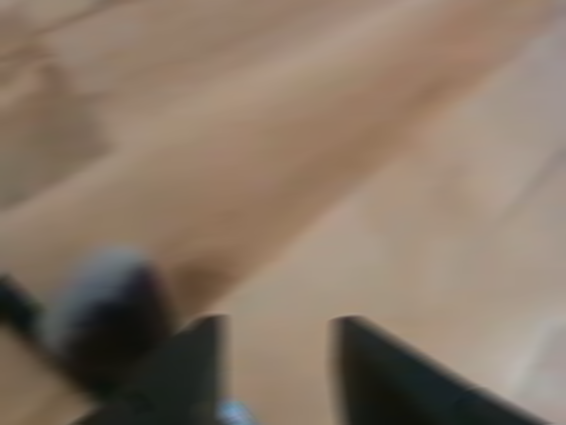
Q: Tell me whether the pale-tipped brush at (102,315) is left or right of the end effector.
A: Left, that's it.
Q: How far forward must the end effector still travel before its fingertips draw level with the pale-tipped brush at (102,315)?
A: Approx. 0.013 meters.
